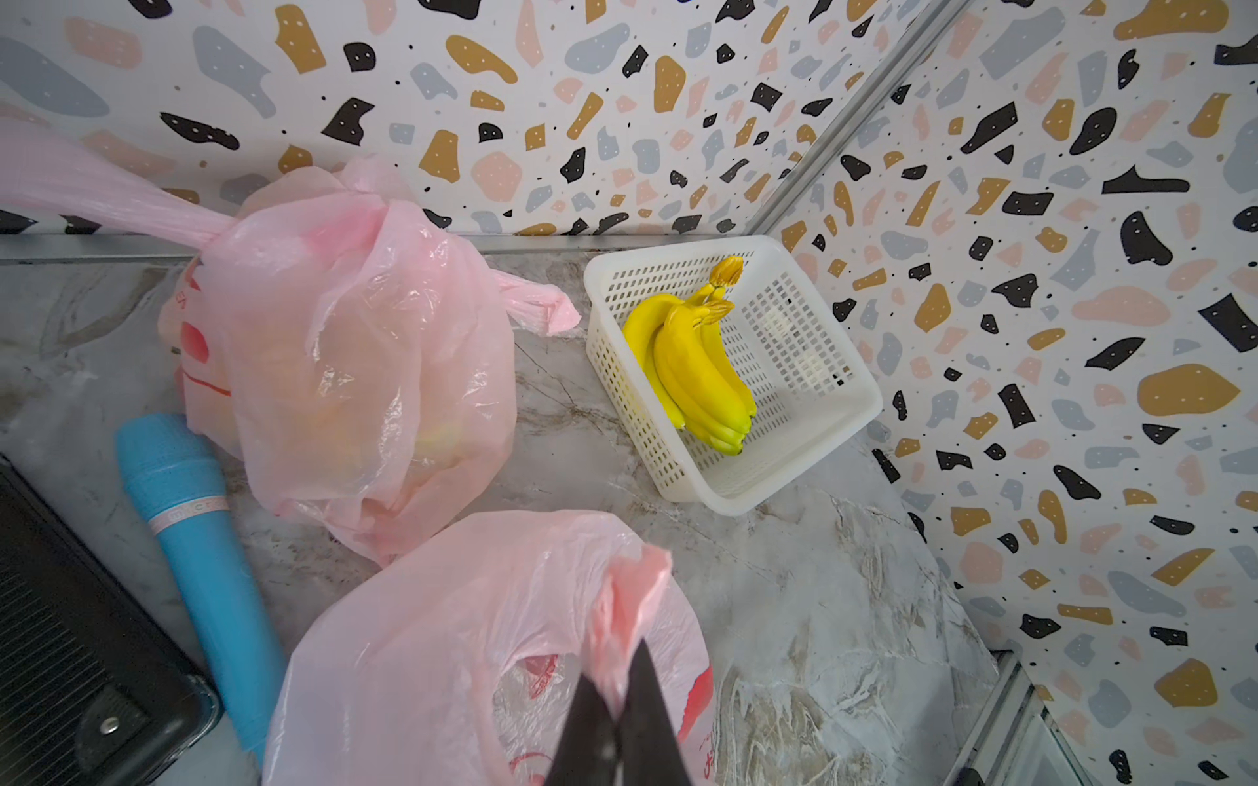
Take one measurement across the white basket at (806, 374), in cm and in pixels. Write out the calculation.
True size: about 26.3 cm
Opposite edges: (656, 247), (792, 479)
Apparent size = sqrt((792 - 656)^2 + (479 - 247)^2) = 269 px
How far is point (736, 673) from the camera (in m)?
0.43
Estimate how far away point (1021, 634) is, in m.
0.62
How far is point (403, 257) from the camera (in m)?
0.25
